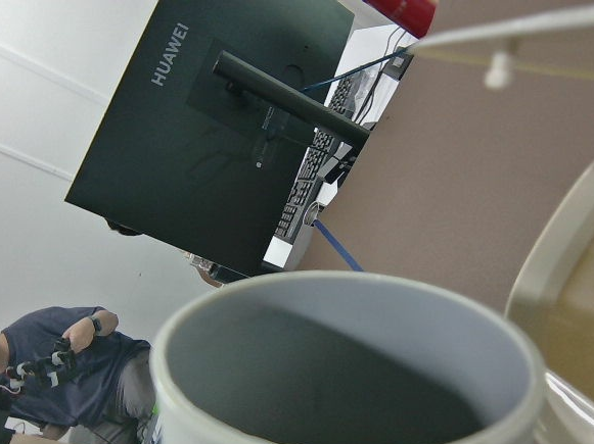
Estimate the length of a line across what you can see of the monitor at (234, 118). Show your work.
Actual size ≈ 31.2 cm
Edges: (123, 72), (306, 148)
Size in the image = √((306 − 123)² + (148 − 72)²) = 198 px
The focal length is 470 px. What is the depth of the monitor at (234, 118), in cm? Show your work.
Depth = focal length × actual size / size in the image = 470 × 31.2 / 198 = 74.1 cm
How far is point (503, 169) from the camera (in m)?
0.411
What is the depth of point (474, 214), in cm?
42.3
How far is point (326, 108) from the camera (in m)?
0.737
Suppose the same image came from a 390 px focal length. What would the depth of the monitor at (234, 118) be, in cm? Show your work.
Depth = focal length × actual size / size in the image = 390 × 31.2 / 198 = 61.5 cm
